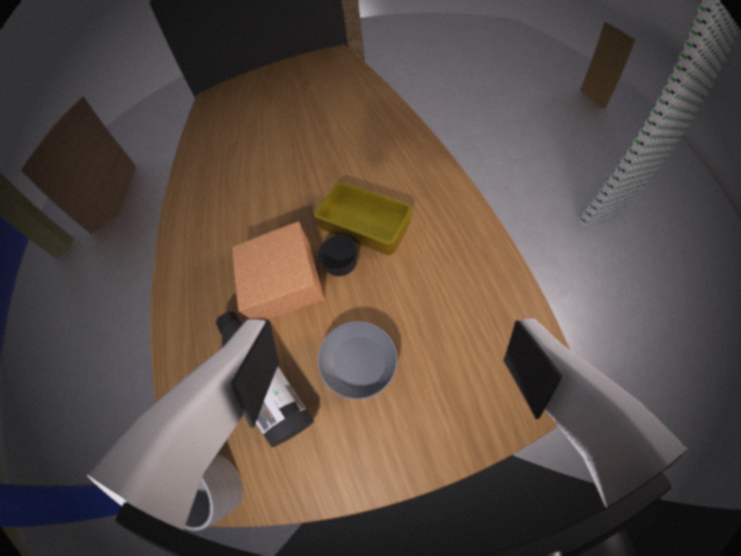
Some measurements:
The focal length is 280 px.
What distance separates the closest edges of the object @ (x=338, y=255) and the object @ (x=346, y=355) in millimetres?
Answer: 67 millimeters
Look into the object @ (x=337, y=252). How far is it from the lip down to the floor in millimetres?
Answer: 20 millimeters
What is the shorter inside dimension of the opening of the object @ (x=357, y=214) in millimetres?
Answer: 62 millimeters
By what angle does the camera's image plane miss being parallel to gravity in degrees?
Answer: 65°
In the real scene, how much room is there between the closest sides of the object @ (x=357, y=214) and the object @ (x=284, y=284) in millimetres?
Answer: 27 millimeters
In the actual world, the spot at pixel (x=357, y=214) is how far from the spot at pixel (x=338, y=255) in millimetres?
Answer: 68 millimeters
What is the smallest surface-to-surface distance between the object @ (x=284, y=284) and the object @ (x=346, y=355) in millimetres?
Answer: 47 millimeters
